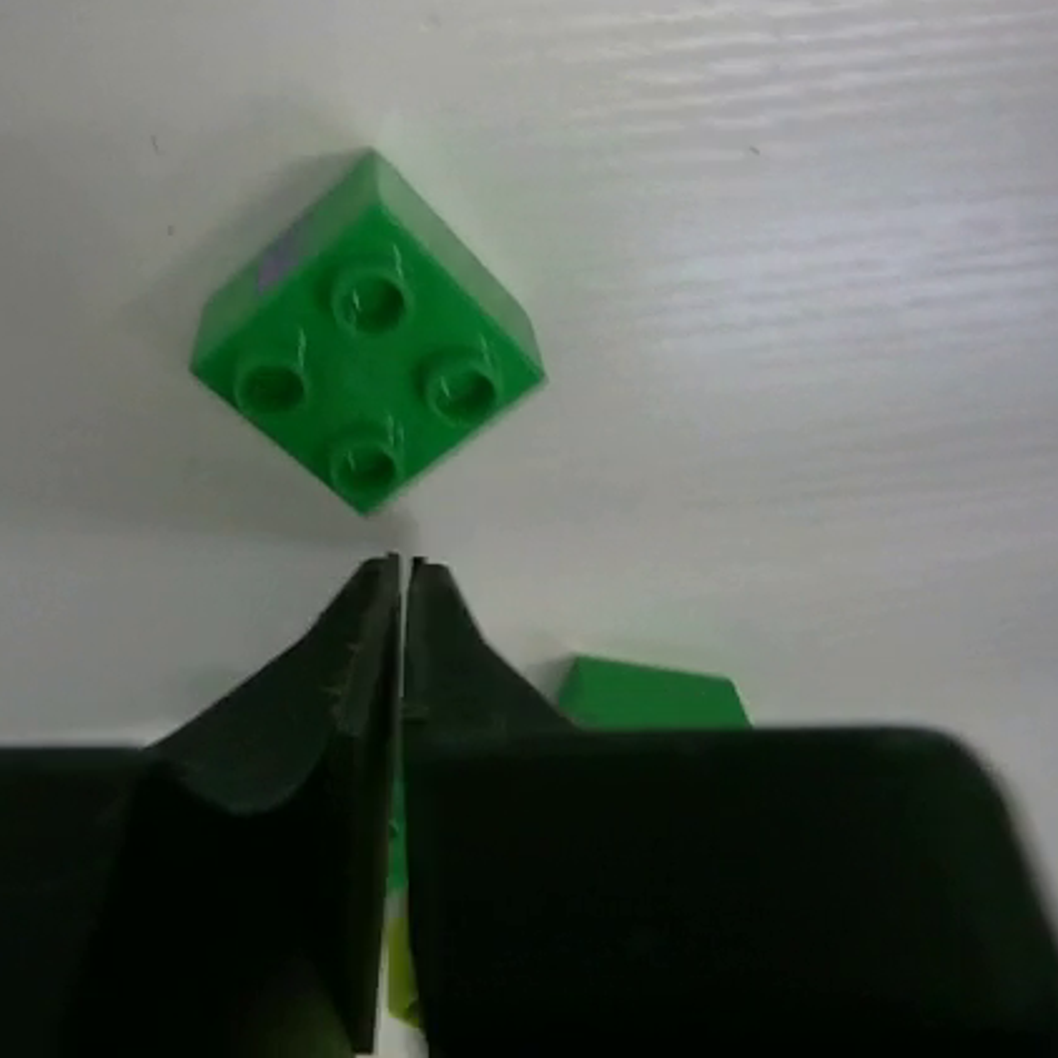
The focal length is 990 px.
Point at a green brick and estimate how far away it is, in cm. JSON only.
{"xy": [602, 693], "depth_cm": 17.0}
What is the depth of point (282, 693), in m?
0.092
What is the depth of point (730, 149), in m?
0.126
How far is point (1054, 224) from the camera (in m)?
0.135
